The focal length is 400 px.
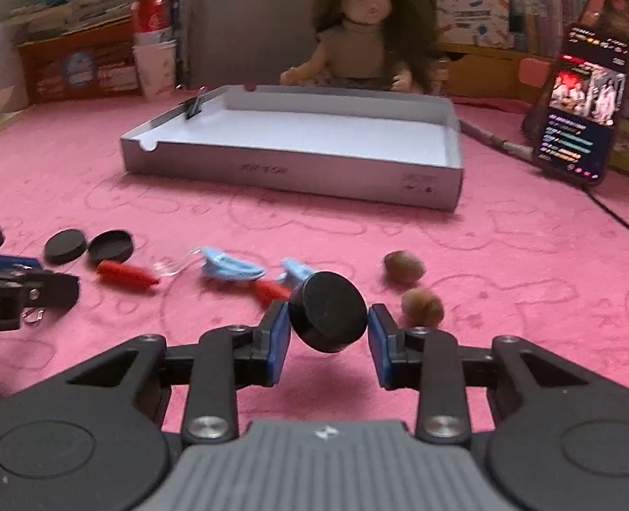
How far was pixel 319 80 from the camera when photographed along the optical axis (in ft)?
1.811

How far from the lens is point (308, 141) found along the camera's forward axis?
0.415m

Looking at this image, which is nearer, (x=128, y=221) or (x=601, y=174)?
(x=128, y=221)

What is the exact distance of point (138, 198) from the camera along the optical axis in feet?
1.033

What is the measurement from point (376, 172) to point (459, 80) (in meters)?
0.387

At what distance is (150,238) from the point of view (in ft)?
0.880

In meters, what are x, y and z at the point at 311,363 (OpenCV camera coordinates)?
(-0.002, 0.050, 0.184)

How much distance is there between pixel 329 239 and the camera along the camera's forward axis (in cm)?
26.8

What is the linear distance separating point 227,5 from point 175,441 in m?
0.709

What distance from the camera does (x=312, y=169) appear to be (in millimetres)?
303

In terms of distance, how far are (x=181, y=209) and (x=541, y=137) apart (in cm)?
33.9

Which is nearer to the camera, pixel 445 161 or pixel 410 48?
pixel 445 161

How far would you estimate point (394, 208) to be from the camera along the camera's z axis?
0.300m

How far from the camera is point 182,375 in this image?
9.1 cm

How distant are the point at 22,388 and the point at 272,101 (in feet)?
1.485

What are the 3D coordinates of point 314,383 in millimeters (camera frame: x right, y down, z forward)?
(0, 57, 175)

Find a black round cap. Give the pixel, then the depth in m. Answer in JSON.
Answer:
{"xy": [328, 319], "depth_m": 0.136}

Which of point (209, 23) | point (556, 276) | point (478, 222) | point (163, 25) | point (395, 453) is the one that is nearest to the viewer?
point (395, 453)

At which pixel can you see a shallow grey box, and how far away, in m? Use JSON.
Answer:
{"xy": [289, 161], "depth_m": 0.304}
